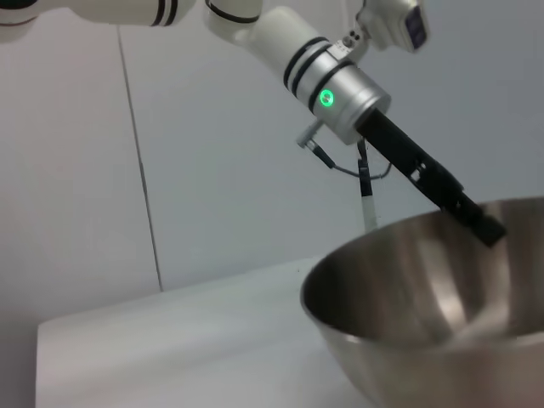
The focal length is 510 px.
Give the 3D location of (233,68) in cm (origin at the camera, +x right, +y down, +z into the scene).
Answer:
(-7.5, -23.0, 86.7)

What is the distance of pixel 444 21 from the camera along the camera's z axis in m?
0.784

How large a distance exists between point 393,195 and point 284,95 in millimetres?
280

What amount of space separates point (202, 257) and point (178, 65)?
1.056ft

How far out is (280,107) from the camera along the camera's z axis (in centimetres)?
90.4

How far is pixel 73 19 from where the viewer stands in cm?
77.2

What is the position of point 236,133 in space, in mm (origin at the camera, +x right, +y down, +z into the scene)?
(-70, -122, 880)

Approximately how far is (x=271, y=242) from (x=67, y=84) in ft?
1.376

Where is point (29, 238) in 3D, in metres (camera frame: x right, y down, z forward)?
(-0.374, 0.050, 0.782)

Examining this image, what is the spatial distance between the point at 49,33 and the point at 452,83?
0.613 metres

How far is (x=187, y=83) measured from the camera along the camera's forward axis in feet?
2.757

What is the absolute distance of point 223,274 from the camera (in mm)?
899

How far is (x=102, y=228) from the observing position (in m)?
0.821

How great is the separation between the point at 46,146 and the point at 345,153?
1.665ft

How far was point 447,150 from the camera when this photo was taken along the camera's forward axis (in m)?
0.851

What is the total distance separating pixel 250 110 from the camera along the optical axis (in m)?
0.883

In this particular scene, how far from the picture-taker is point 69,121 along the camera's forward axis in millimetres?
788

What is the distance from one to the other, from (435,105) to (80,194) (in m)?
0.583
